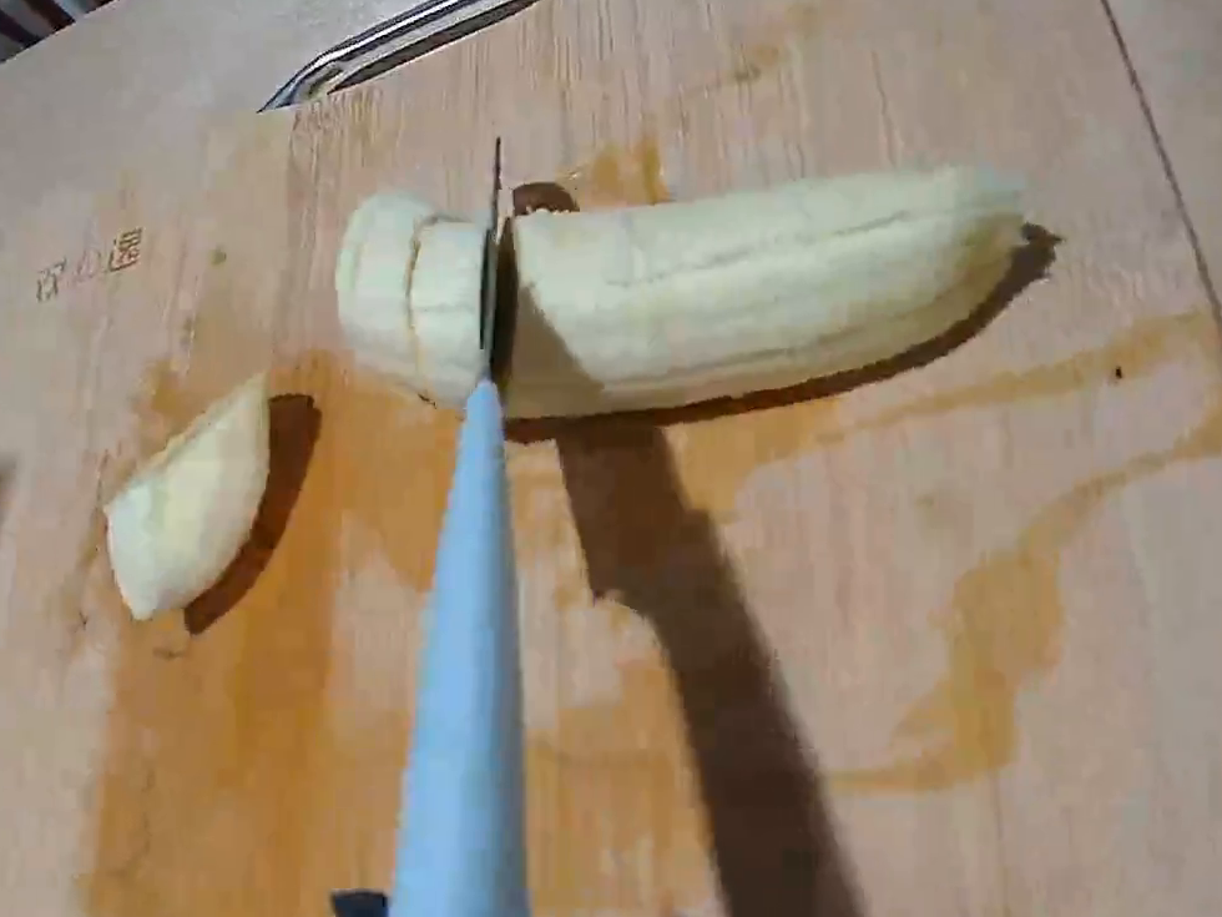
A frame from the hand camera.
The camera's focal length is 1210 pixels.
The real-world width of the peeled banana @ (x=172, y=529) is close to 2.2 centimetres.
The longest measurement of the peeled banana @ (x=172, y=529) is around 3.6 centimetres.
